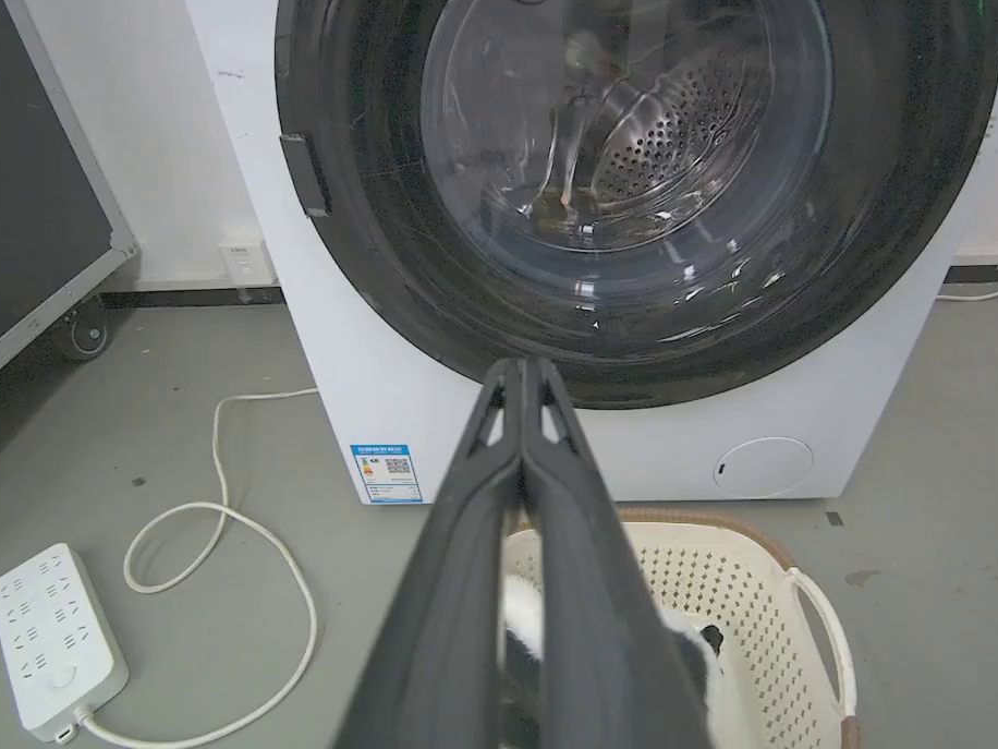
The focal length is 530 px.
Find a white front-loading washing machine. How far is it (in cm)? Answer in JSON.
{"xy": [631, 169], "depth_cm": 45.8}
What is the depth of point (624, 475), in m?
0.630
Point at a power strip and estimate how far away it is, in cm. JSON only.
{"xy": [69, 674], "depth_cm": 52.8}
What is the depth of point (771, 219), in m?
0.441
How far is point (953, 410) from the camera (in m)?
0.800
